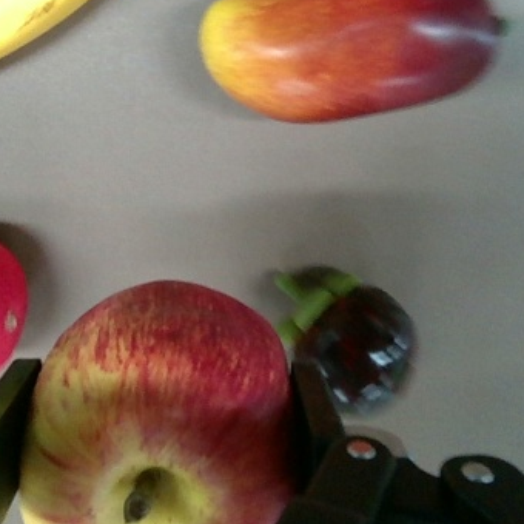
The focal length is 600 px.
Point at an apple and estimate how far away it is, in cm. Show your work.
Pixel: (157, 435)
Endpoints: (31, 412), (290, 412)
Size in the image = 290 − 31 = 259 px
True size ≈ 5.8 cm
Depth = focal length × true size / size in the image = 600 × 5.8 / 259 = 13.4 cm
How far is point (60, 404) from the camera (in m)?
0.128
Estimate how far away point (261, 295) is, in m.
0.315
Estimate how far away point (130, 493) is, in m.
0.127
